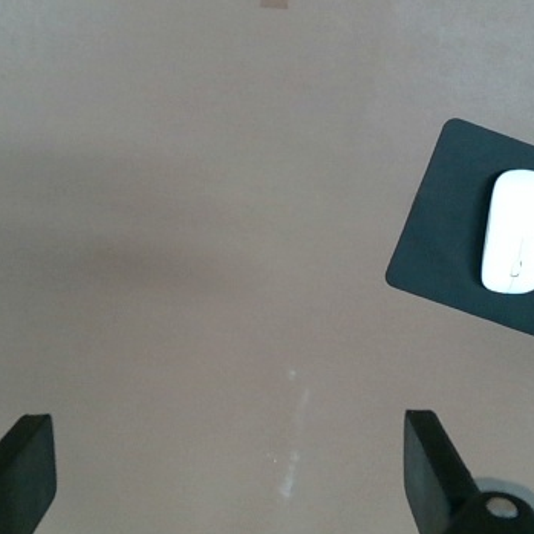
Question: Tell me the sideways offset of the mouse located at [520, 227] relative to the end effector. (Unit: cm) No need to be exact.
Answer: Roughly 23 cm right.

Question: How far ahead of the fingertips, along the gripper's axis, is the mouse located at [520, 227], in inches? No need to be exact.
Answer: 14 in forward.

